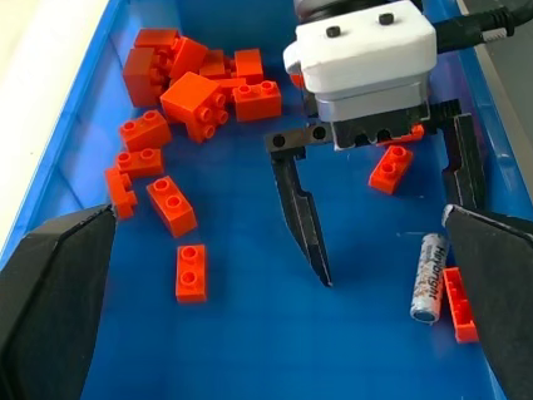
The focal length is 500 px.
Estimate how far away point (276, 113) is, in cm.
33.3
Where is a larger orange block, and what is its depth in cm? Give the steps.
Location: (169, 202)
Edge pixels: (155, 180), (188, 231)
Size in pixels = sqrt((188 - 155)^2 + (231 - 180)^2) = 61 px
Actual size ≈ 3.5 cm
Distance = focal length * actual size / size in pixels = 500 * 3.5 / 61 = 28.7 cm
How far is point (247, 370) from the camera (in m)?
0.234
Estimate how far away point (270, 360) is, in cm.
23.6
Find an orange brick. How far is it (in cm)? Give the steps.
Location: (147, 132)
Edge pixels: (124, 144), (167, 123)
Size in pixels = sqrt((167 - 124)^2 + (144 - 123)^2) = 48 px
Actual size ≈ 3.0 cm
Distance = focal length * actual size / size in pixels = 500 * 3.0 / 48 = 31.2 cm
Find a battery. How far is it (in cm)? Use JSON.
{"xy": [425, 302], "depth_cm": 23.4}
